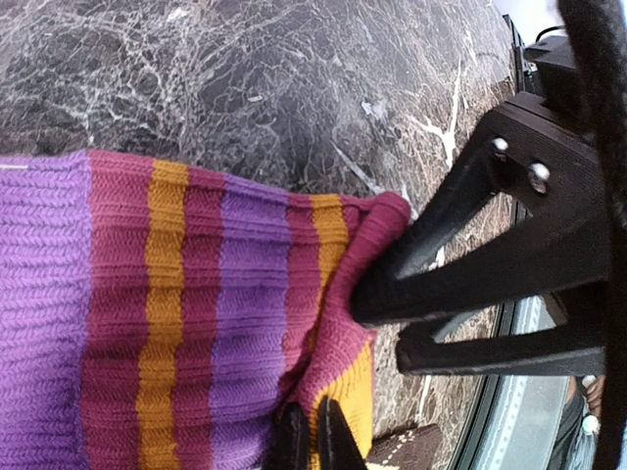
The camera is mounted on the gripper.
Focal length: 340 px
(1) how far away is the point at x=493, y=328 from the camera in this shot
Solution: 213 millimeters.
(2) How far back from the lens is the point at x=442, y=34?
Solution: 211 millimeters.
(3) please estimate depth for the point at x=503, y=353
Solution: 84 millimeters.
(4) How far from the camera would you say the point at x=577, y=217 is?
Solution: 53 millimeters.
(5) The point at x=424, y=172: how much farther than the point at x=284, y=164?
Solution: 54 millimeters.
